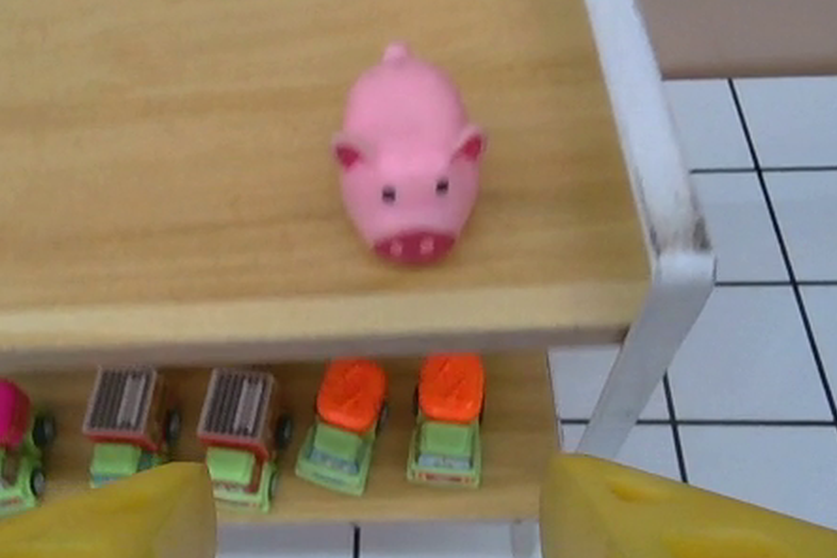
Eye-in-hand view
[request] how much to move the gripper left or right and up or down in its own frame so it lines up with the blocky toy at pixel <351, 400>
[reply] Move the gripper 5 millimeters to the left and 123 millimeters down.
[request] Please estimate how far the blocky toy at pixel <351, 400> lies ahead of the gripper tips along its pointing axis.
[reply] Looks like 166 millimeters.
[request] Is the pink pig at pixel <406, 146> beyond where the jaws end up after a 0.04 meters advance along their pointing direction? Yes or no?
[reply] Yes
